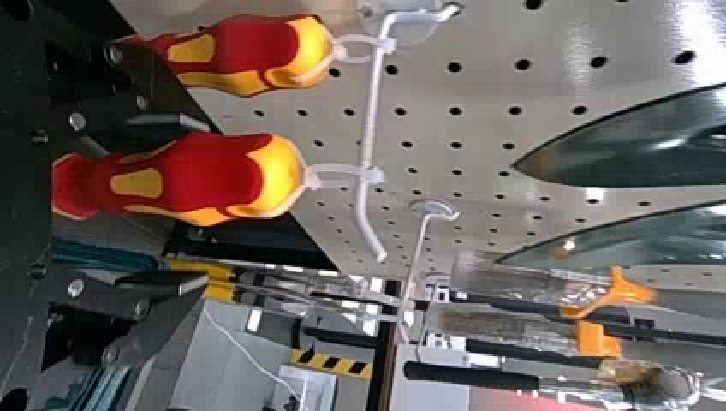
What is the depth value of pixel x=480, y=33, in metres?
0.151
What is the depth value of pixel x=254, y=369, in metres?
1.994
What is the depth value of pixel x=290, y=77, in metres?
0.144
